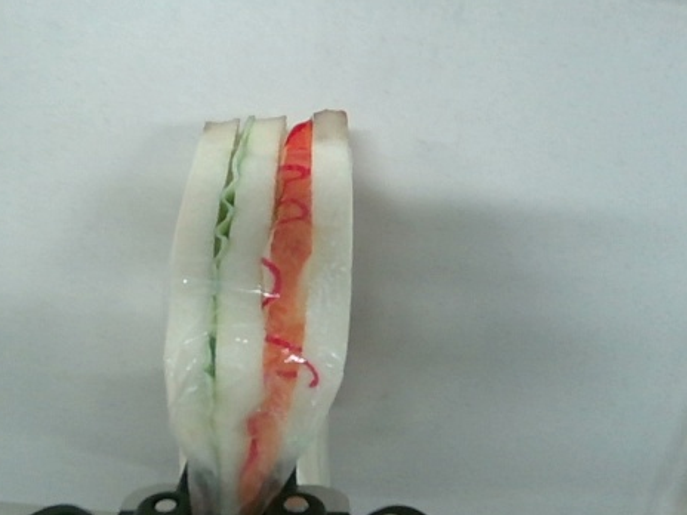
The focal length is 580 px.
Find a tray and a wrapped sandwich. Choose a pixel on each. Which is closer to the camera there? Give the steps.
Tray: at (554, 284), depth ≈ 22.9 cm
Wrapped sandwich: at (258, 314), depth ≈ 14.7 cm
Comparison: 14.7 < 22.9
Closer to the camera: wrapped sandwich
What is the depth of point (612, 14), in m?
0.199
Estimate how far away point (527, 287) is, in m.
0.230
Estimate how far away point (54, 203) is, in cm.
21.9
